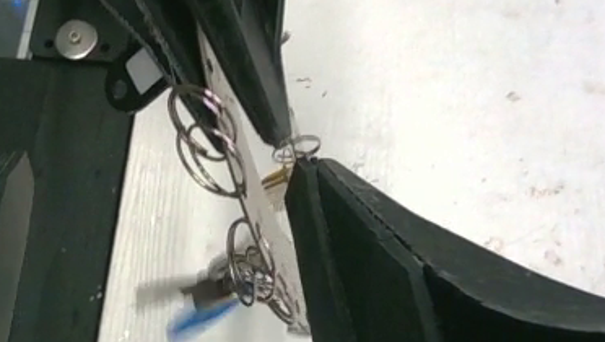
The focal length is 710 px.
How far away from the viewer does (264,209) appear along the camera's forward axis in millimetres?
191

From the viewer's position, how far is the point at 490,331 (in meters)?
0.067

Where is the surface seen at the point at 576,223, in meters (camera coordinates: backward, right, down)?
(-0.453, 0.156, 0.029)

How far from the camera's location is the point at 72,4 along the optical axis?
46.8 centimetres

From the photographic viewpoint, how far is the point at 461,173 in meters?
0.458

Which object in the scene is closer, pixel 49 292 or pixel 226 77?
pixel 226 77

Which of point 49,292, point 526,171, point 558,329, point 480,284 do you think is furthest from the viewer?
point 526,171

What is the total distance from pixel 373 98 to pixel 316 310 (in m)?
0.346

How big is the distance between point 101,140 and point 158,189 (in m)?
0.050

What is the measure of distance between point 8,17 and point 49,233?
161 millimetres

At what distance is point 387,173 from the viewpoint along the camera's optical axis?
17.93 inches

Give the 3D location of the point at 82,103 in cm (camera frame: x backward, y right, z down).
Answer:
(-45.4, -14.7, -4.4)

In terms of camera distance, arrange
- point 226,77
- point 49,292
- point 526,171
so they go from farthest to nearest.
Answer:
point 526,171, point 49,292, point 226,77

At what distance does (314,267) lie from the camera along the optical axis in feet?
0.436

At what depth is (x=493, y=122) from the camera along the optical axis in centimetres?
46.7

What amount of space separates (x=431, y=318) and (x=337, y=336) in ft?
0.135

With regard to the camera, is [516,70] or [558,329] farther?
[516,70]

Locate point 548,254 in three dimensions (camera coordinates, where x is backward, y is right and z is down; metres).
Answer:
(-0.447, 0.139, 0.046)

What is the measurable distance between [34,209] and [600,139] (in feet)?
1.157

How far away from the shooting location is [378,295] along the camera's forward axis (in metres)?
0.096

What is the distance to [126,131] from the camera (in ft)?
1.483

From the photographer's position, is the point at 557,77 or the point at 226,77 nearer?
the point at 226,77

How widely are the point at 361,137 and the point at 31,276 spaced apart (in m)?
0.223
